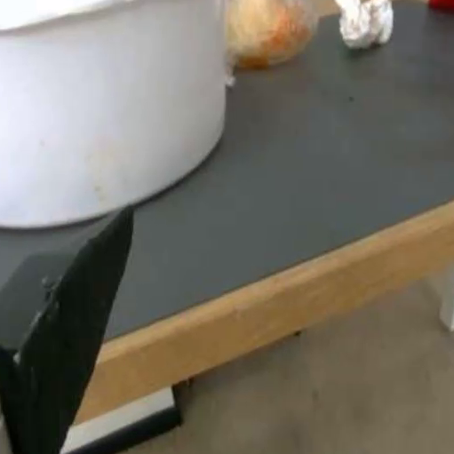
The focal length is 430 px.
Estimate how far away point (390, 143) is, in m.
0.271
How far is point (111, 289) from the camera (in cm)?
11.1
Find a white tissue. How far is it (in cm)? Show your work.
Position in the image: (366, 21)
Edge pixels: (340, 16), (391, 7)
Apparent span = sqrt((391 - 340)^2 + (16 - 7)^2) = 52 px
Actual span: about 5.1 cm
Depth = focal length * actual span / apparent span = 430 * 5.1 / 52 = 42.2 cm
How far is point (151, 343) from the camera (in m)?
0.162
